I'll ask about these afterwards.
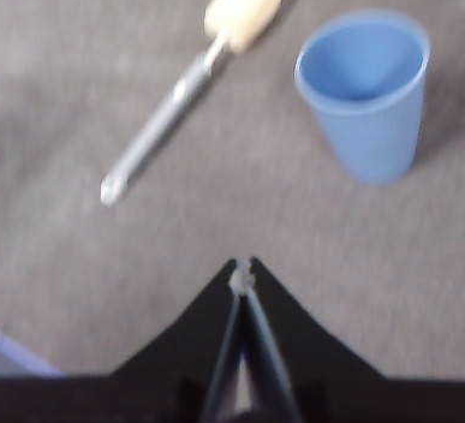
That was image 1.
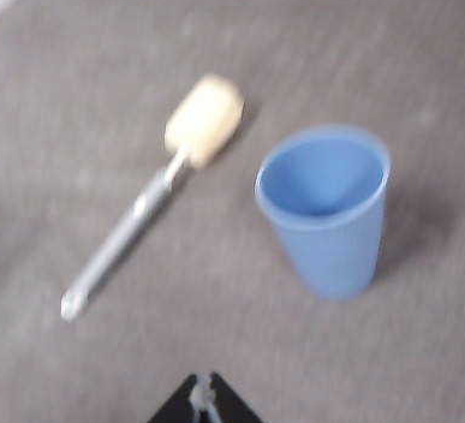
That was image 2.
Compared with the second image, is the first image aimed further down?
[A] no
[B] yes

[B]

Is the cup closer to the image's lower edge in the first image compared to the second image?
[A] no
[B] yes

[A]

